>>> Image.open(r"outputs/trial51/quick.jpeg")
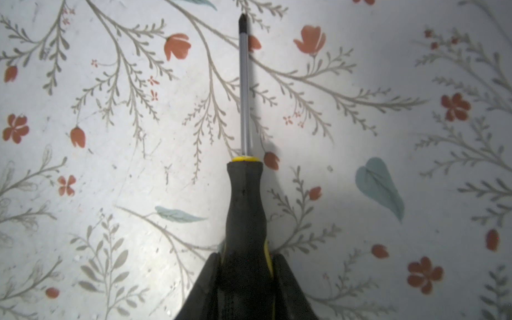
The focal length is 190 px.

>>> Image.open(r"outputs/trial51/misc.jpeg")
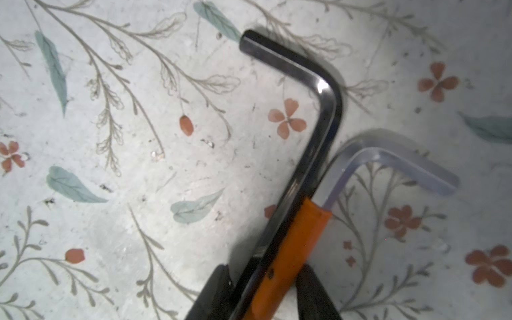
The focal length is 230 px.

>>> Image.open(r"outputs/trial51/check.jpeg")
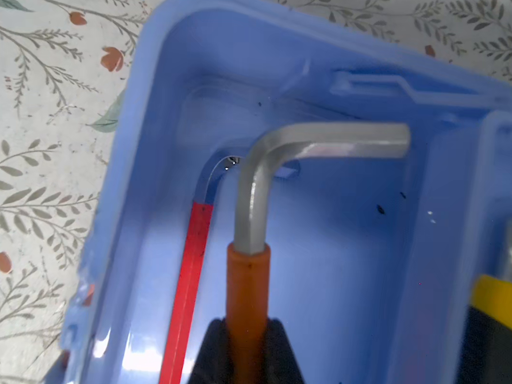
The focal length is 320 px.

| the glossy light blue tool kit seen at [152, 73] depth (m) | 0.095 |
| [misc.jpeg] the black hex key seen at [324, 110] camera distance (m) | 0.084 |
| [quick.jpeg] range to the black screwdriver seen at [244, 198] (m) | 0.086 |
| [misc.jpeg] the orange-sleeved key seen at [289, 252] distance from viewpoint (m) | 0.088 |
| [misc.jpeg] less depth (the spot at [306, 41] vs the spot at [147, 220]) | spot at [306, 41] |
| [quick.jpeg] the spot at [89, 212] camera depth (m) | 0.100 |
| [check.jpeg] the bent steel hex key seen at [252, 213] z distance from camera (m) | 0.085 |
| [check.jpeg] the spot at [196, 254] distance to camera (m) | 0.168 |
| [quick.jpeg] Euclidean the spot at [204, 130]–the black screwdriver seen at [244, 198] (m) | 0.042 |
